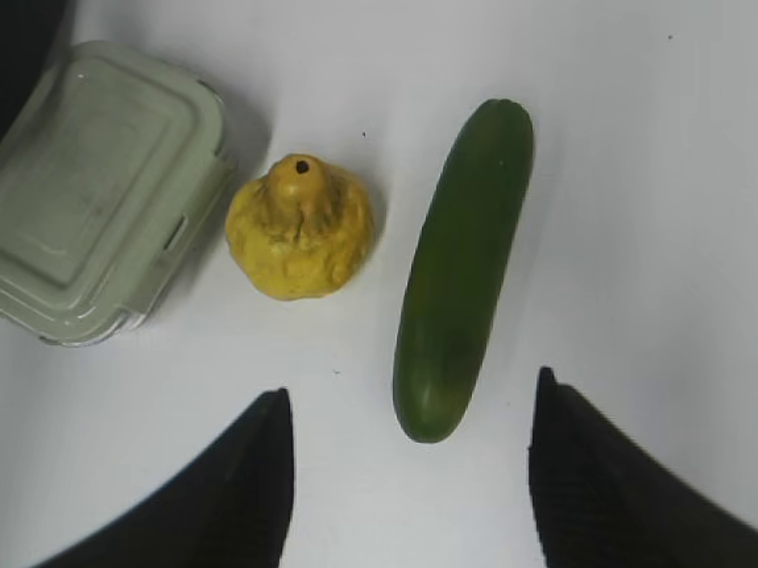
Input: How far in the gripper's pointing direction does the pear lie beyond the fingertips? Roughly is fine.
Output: Approx. 18 cm
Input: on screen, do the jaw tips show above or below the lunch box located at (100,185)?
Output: Below
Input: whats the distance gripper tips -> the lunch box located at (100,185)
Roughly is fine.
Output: Approx. 25 cm
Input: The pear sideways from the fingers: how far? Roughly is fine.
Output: 5 cm left
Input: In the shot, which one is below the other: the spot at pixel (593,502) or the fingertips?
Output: The spot at pixel (593,502)
